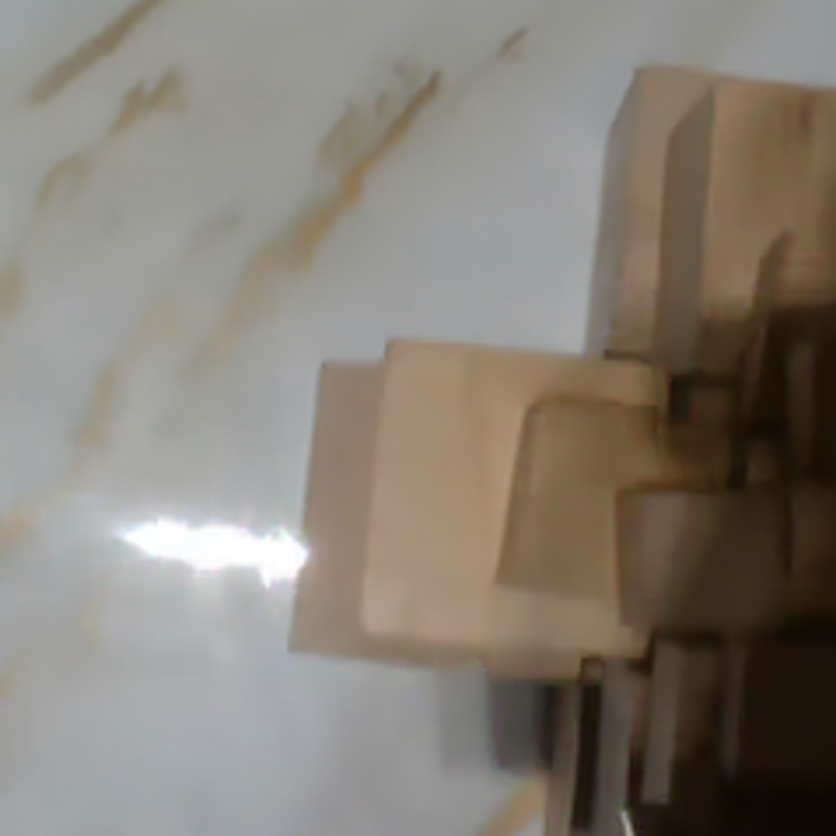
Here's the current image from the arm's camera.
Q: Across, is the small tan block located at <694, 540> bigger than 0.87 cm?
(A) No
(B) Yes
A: (B)
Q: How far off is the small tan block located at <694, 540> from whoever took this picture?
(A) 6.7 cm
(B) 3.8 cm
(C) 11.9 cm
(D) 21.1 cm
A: (D)
